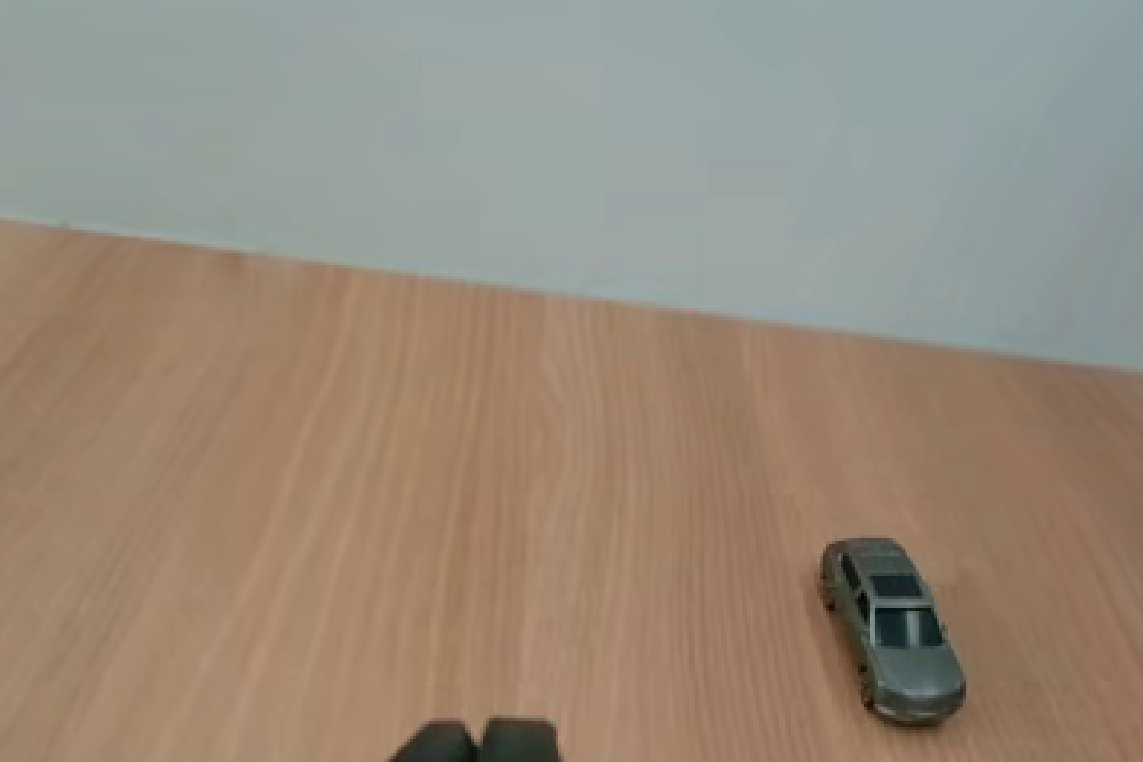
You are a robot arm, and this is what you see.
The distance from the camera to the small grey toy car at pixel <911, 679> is 30.5 centimeters.
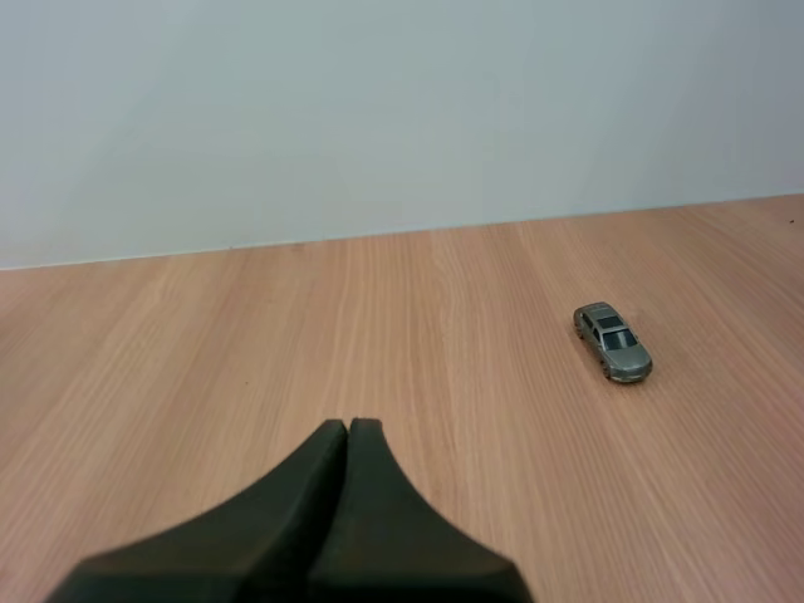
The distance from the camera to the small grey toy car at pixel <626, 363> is 28.7 centimeters.
